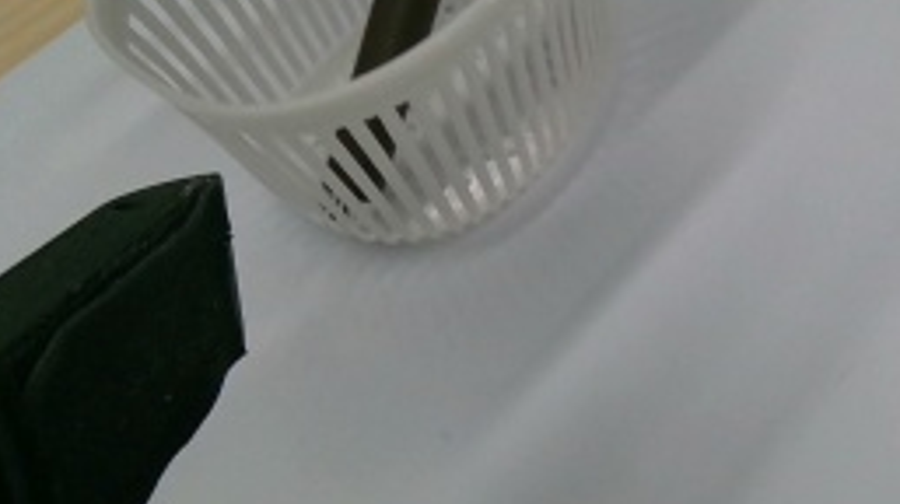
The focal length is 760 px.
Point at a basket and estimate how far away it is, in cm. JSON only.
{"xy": [225, 54], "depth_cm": 22.6}
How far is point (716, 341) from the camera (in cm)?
21.6
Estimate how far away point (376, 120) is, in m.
0.188
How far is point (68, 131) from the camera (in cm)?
27.8
